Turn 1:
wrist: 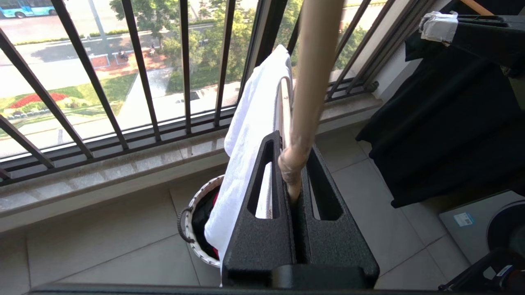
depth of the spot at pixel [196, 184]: 1.18 meters.
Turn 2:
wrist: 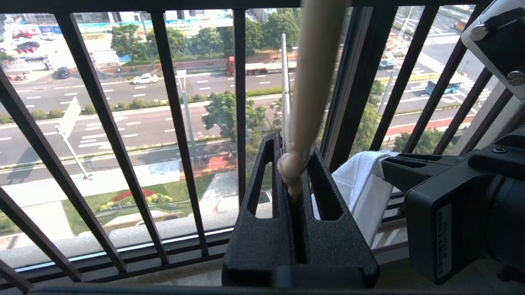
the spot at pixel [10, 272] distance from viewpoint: 0.60 meters.
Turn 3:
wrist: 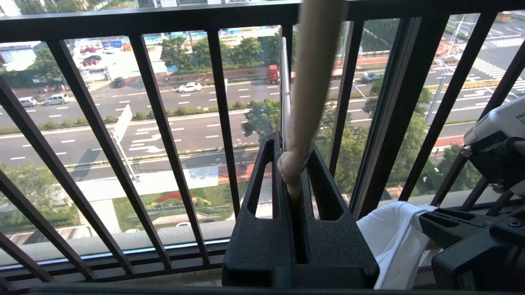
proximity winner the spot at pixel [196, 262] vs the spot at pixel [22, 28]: The spot at pixel [22, 28].
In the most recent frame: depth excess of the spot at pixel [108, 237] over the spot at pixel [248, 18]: 0.27 meters.
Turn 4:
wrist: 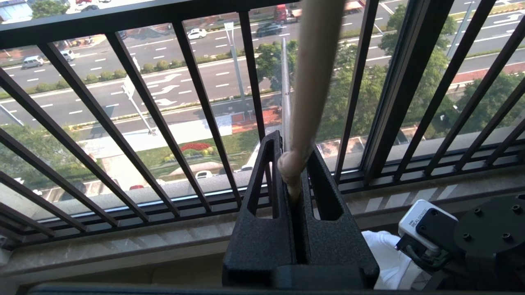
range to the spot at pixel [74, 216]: 0.88 meters.
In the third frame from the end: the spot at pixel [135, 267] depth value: 0.70 meters.
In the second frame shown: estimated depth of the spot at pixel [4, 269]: 0.59 meters.
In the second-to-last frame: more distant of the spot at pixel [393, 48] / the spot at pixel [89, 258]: The spot at pixel [89, 258].
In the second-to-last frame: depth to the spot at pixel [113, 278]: 0.73 meters.
